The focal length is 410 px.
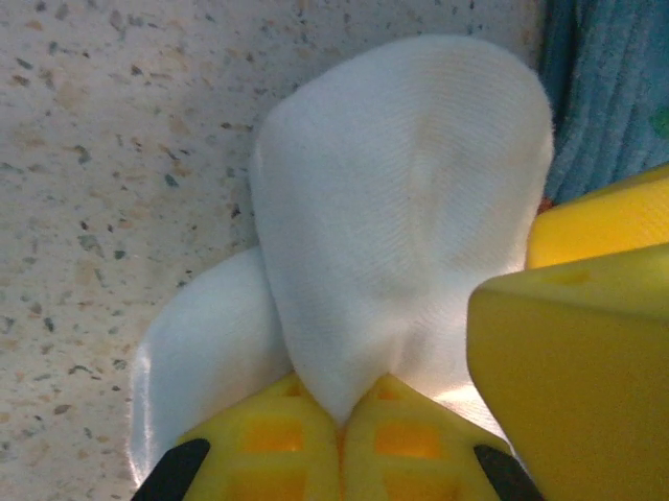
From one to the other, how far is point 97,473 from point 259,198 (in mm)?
71

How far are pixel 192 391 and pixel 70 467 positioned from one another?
1.34 inches

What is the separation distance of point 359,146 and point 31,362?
0.078 meters

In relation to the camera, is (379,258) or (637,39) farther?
(637,39)

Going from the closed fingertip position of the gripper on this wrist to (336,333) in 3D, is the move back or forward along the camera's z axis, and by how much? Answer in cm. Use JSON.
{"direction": "back", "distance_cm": 1.7}

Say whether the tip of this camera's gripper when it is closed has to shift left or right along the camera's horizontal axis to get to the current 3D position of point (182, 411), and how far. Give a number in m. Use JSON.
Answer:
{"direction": "left", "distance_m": 0.032}

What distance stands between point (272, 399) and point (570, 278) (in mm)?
55

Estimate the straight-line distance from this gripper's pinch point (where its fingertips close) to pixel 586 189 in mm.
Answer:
102

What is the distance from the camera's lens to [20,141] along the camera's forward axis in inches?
3.03

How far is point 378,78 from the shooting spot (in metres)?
0.071

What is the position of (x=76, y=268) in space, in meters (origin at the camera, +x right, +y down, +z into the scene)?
(-0.053, 0.004, 0.083)

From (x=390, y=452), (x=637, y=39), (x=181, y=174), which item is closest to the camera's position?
(x=390, y=452)

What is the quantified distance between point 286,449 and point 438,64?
7.3 centimetres

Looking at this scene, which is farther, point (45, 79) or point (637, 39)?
point (637, 39)

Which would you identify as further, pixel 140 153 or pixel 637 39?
pixel 637 39

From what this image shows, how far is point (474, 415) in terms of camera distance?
99mm

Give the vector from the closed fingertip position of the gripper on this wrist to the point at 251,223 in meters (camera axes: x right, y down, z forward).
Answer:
(-0.021, -0.040, 0.004)

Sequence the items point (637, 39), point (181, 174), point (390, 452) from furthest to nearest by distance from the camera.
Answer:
point (637, 39)
point (181, 174)
point (390, 452)

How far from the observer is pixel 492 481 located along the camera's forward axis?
0.053m

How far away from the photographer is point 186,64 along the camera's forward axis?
87 millimetres

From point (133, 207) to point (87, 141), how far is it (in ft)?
0.051

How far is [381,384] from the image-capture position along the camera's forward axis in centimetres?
8.2

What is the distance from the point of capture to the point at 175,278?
9.1cm

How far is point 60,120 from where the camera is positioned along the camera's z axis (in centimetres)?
7.9

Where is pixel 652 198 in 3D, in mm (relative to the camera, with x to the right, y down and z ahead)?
(60, -10, 76)

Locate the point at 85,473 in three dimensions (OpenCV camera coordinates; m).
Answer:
(-0.055, 0.049, 0.088)

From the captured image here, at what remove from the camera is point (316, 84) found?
0.243ft
